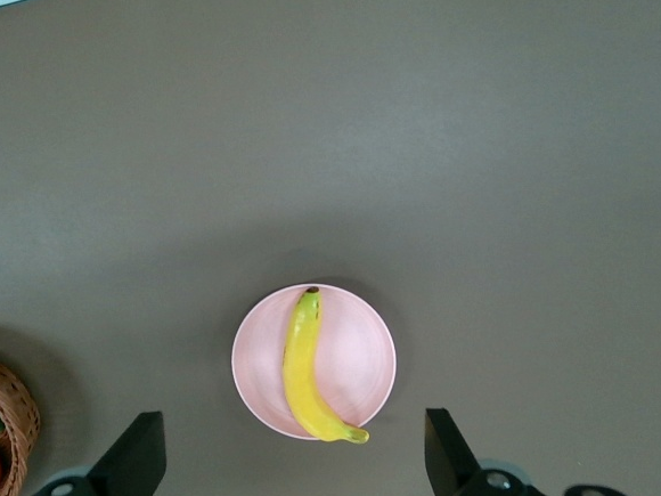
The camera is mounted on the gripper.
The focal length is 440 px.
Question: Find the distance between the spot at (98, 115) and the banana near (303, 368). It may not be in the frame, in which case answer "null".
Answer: 38.3 cm.

